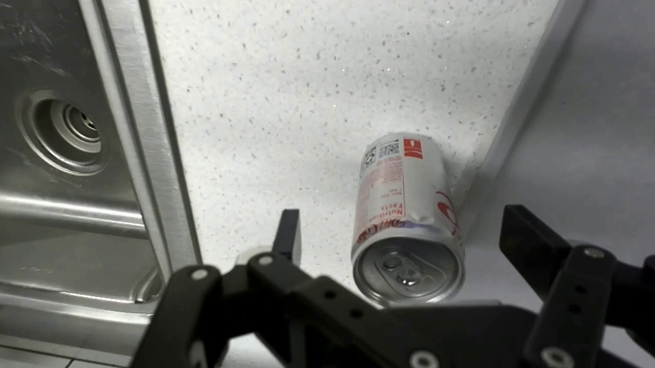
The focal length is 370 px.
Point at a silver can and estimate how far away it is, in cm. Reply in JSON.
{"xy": [408, 249], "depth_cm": 17.4}
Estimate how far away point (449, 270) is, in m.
0.179
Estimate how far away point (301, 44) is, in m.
0.231
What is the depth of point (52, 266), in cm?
45.3
